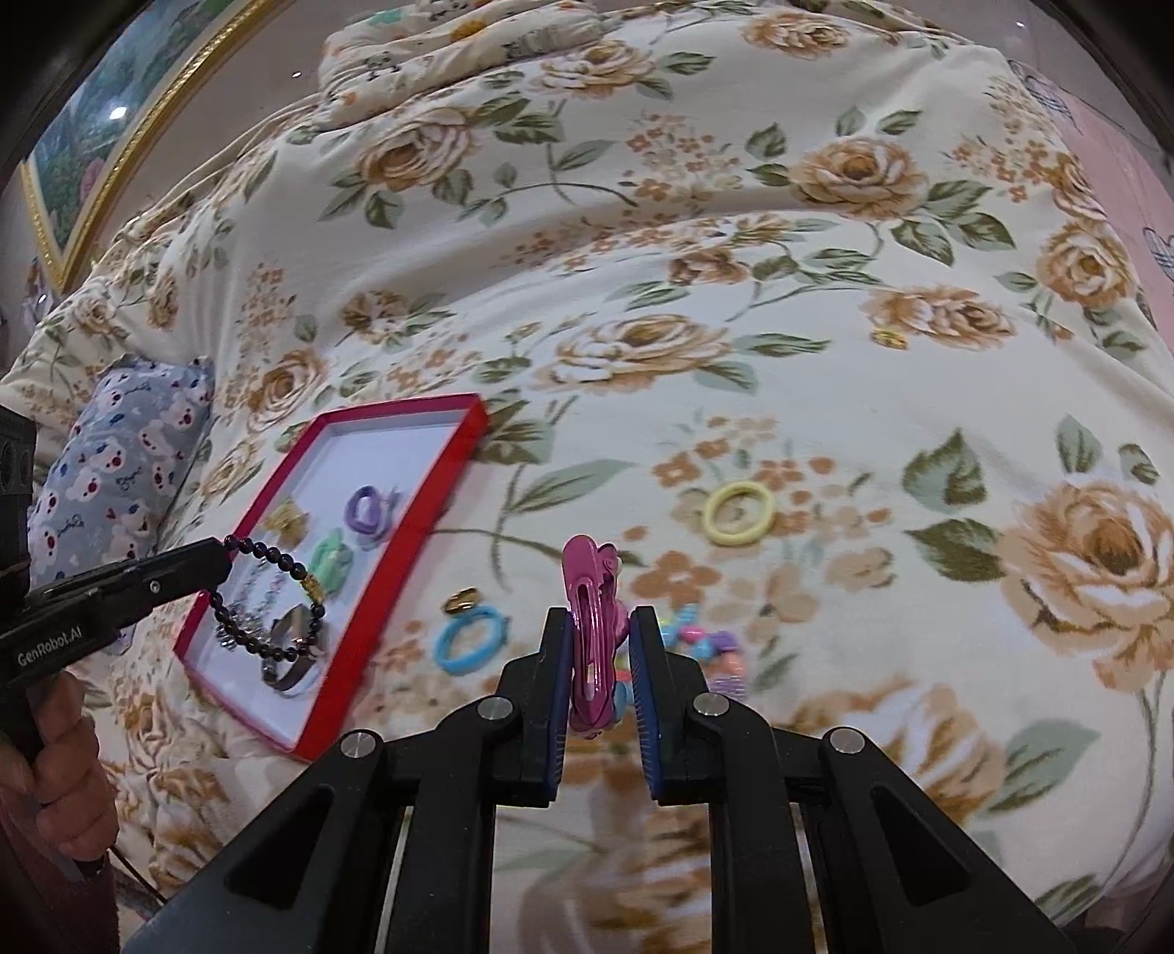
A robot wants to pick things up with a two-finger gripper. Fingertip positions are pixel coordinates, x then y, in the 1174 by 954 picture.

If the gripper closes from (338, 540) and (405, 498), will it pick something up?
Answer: No

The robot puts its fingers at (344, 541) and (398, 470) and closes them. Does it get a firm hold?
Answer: No

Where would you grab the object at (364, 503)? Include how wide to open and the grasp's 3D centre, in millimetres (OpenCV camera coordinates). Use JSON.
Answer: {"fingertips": [[337, 523], [409, 484]], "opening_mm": 72, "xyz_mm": [-172, 1, 317]}

